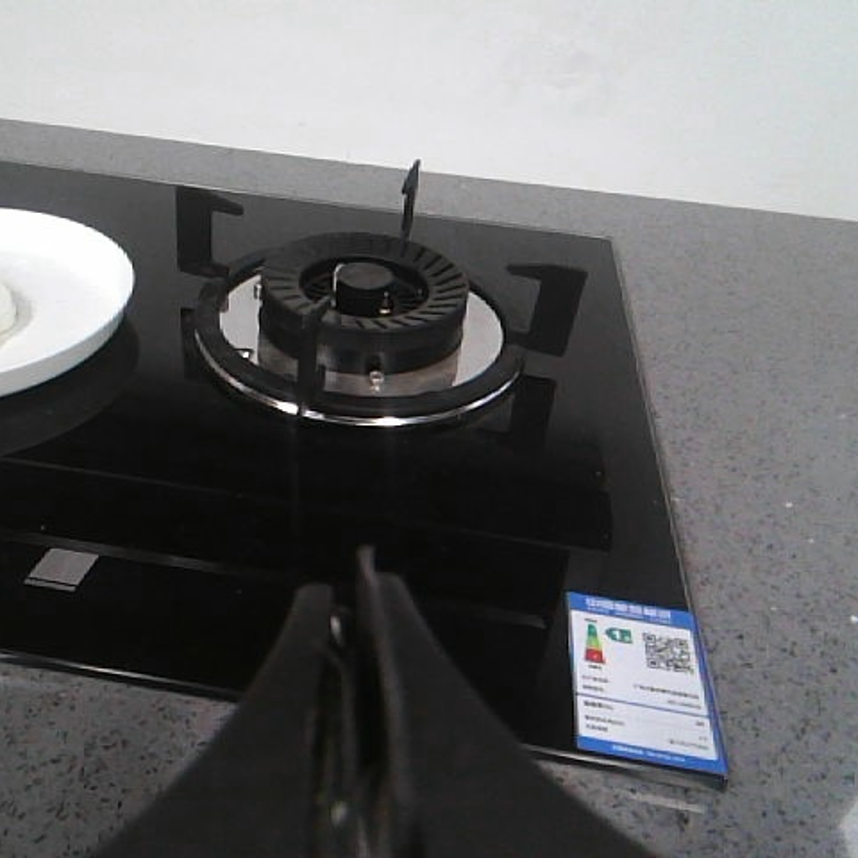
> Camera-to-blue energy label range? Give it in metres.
Around 0.303 m
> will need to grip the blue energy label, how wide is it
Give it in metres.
Around 0.048 m
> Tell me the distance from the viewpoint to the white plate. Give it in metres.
Around 0.495 m
